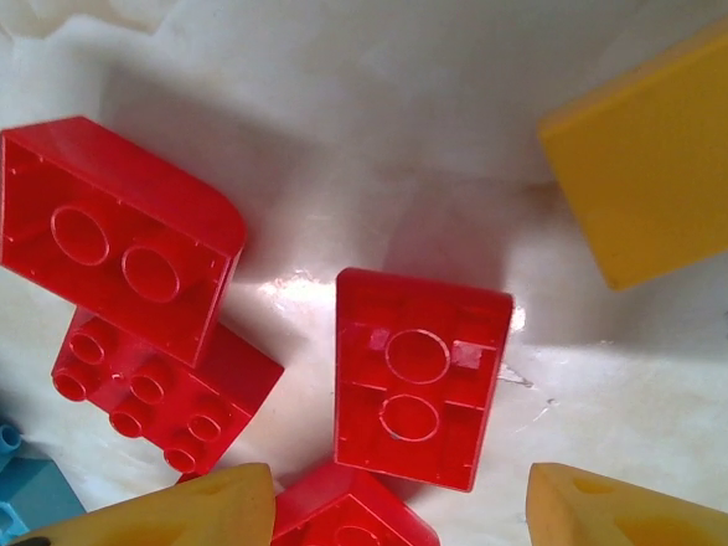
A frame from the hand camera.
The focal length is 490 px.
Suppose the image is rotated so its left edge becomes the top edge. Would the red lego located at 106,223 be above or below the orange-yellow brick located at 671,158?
Above.
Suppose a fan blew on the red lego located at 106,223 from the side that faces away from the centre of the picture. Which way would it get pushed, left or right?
Right.
